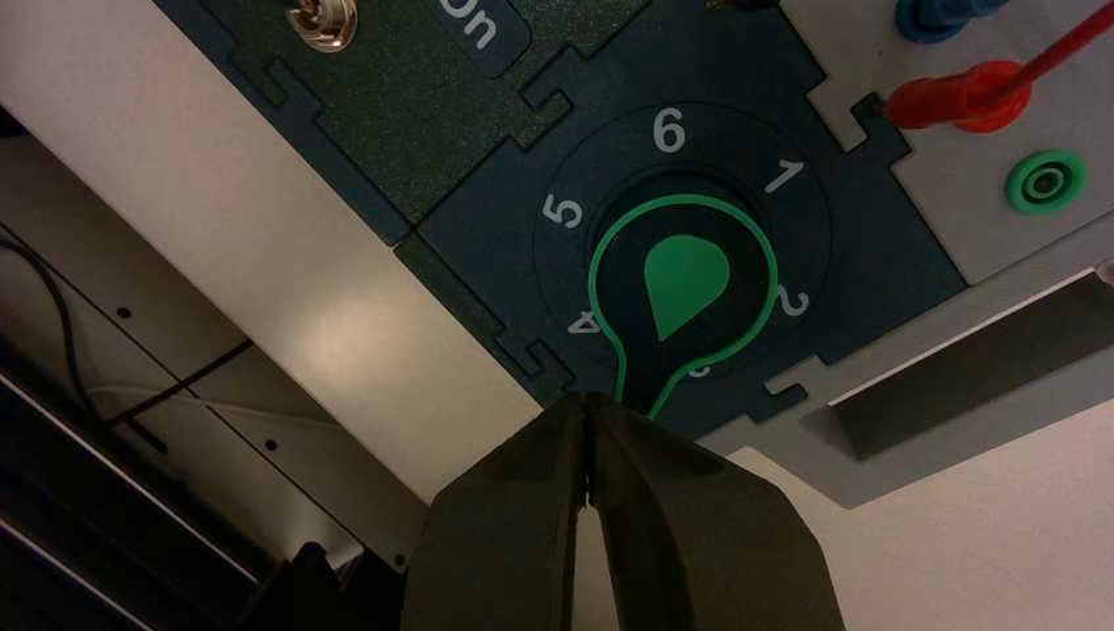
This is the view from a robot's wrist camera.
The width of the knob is 4 centimetres.
